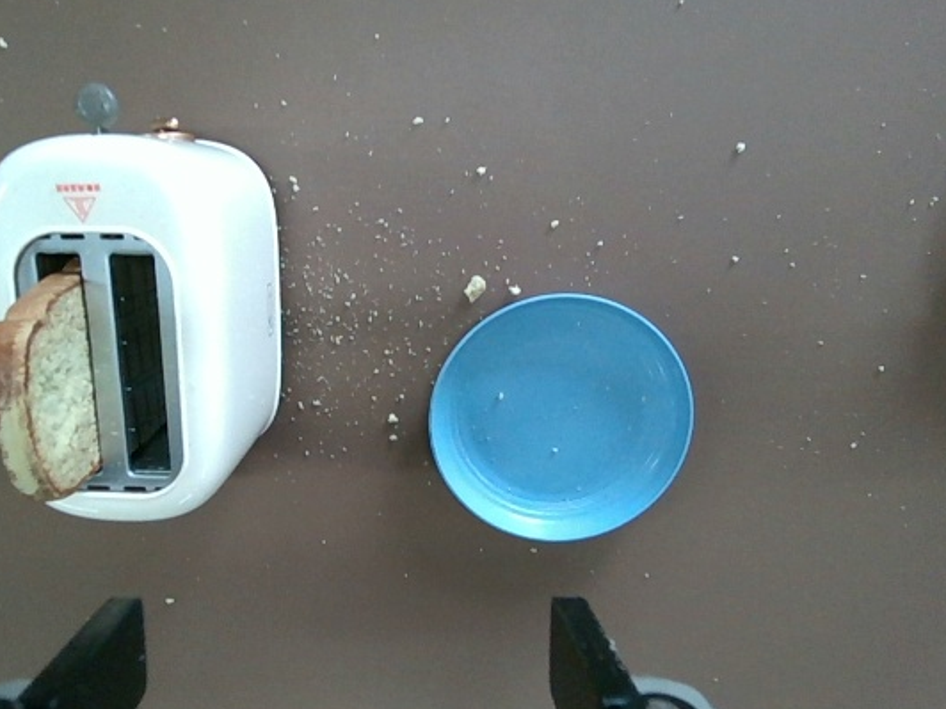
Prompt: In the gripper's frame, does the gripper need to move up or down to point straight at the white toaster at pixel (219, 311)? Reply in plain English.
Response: For pointing at the white toaster at pixel (219, 311), the required vertical shift in the tool frame is up.

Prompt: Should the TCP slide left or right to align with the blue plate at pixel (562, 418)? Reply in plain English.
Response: With respect to the fingers, the blue plate at pixel (562, 418) is located on the right.

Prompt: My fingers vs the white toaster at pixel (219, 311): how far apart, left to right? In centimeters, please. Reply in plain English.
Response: The left/right gap between the gripper fingers and the white toaster at pixel (219, 311) measures 8.7 centimeters left.

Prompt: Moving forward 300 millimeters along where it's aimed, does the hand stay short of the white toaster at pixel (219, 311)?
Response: No

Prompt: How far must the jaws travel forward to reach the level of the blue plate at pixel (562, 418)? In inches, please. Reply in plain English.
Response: The approach-axis offset between the TCP and the blue plate at pixel (562, 418) is 14.7 inches.

